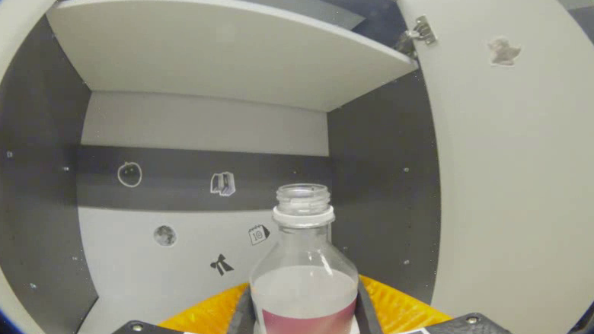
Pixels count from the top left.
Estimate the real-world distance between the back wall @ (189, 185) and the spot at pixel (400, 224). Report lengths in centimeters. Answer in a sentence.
From the back wall @ (189, 185) to the spot at pixel (400, 224) it is 36.9 centimeters.
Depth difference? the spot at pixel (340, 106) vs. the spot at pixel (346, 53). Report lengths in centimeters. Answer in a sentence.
Behind the spot at pixel (346, 53), at a greater camera distance, sits the spot at pixel (340, 106), by 20.2 centimeters.
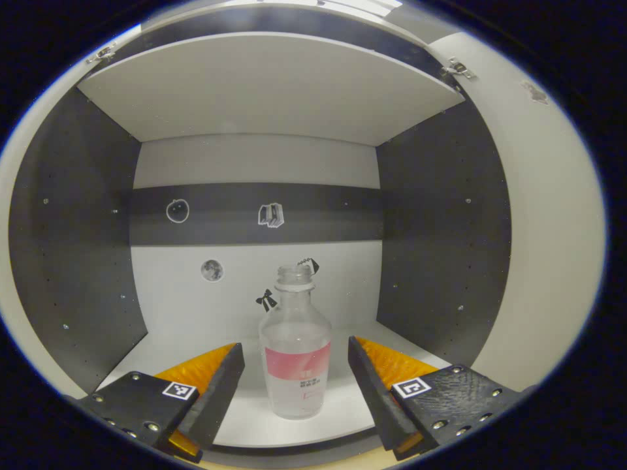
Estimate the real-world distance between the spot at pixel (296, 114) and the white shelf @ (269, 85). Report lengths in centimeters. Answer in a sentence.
From the spot at pixel (296, 114) to the white shelf @ (269, 85) it is 9.7 centimeters.
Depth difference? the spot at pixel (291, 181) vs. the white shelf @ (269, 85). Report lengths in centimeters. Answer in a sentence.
Behind the white shelf @ (269, 85), at a greater camera distance, sits the spot at pixel (291, 181), by 17.8 centimeters.
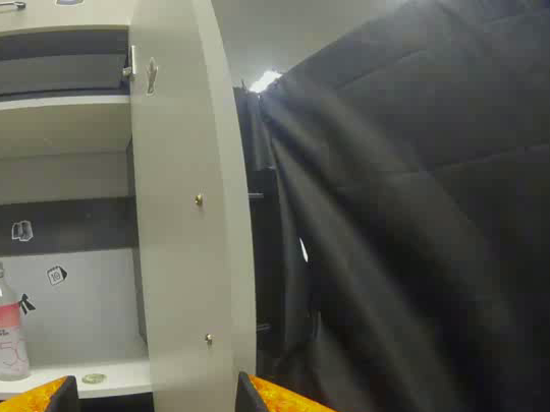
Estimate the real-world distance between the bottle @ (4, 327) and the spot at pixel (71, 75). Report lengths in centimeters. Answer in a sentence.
From the bottle @ (4, 327) to the spot at pixel (71, 75) it is 58.7 centimeters.
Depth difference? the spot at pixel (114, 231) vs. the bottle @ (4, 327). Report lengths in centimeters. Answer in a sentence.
Behind the bottle @ (4, 327), at a greater camera distance, sits the spot at pixel (114, 231), by 32.6 centimeters.
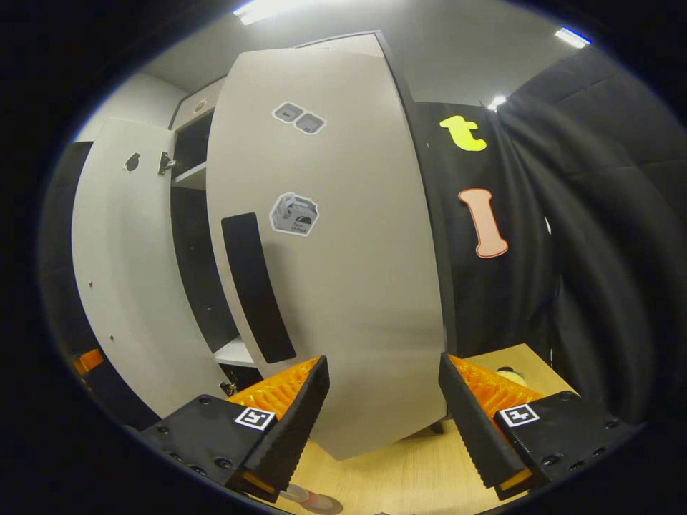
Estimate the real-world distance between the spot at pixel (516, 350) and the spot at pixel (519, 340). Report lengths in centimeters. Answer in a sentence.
From the spot at pixel (516, 350) to the spot at pixel (519, 340) it is 14.0 centimeters.
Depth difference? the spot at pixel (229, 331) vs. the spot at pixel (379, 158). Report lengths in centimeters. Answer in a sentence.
Behind the spot at pixel (379, 158), at a greater camera distance, sits the spot at pixel (229, 331), by 29.6 centimeters.
